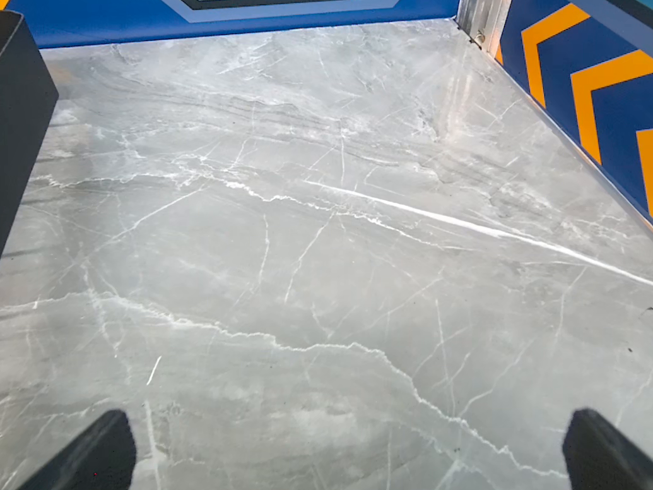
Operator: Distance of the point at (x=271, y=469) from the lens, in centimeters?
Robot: about 17.6 centimeters
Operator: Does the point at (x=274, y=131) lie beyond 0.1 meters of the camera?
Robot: yes
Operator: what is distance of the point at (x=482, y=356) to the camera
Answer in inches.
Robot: about 7.9 inches
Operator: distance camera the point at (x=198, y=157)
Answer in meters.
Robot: about 0.281 meters
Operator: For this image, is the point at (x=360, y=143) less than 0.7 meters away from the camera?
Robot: yes
